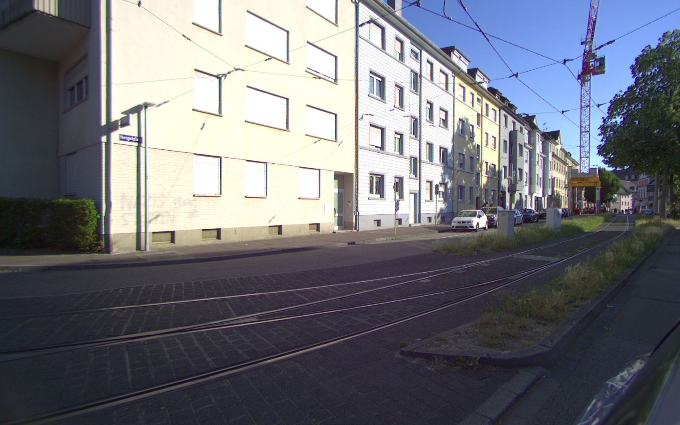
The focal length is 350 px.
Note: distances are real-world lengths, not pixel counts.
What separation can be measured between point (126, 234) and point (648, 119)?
42.0 m

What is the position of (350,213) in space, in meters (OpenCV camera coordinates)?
(0.84, 0.26, 20.26)

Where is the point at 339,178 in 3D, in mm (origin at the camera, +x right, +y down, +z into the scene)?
(260, -1675, 20258)

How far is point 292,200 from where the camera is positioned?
16493 millimetres

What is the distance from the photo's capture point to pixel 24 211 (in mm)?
11206

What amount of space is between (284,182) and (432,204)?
15613 mm

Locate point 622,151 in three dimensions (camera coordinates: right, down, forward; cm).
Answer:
(2667, -510, 3264)

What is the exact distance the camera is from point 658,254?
12.0 metres

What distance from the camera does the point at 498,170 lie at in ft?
137

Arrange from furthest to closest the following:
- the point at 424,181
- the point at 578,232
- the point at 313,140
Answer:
the point at 424,181, the point at 578,232, the point at 313,140

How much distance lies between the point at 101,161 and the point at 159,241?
3.02m

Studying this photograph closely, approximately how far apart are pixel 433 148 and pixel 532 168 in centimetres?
3619

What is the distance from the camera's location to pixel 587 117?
7084 centimetres

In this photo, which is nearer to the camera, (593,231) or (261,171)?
(261,171)

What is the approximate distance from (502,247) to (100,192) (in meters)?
13.6

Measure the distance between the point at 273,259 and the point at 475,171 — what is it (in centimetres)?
3022

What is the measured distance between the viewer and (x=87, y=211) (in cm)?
1052

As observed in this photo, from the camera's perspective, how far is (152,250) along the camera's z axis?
11359 millimetres

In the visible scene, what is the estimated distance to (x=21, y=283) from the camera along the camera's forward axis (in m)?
7.05

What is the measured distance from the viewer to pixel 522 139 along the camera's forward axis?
46.9 m

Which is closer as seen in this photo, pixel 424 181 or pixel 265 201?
pixel 265 201

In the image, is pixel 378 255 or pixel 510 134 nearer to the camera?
pixel 378 255

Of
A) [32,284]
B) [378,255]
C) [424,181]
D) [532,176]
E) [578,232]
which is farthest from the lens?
[532,176]
